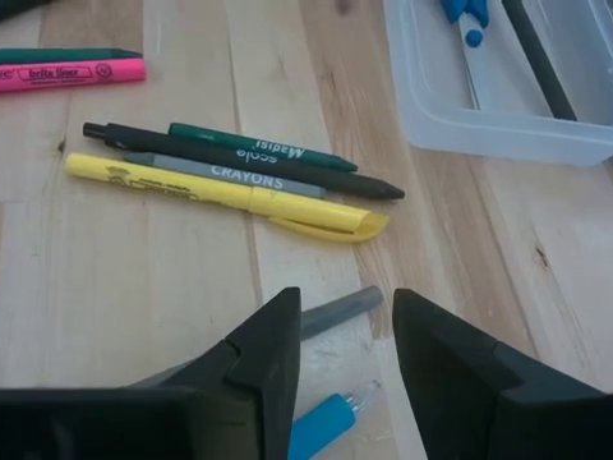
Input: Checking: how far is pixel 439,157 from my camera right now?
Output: 22.3 cm or so.
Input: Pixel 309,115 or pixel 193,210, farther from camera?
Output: That would be pixel 309,115.
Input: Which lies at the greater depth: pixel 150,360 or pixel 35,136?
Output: It would be pixel 35,136.
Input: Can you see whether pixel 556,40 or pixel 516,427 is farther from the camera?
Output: Pixel 556,40, it's more distant.
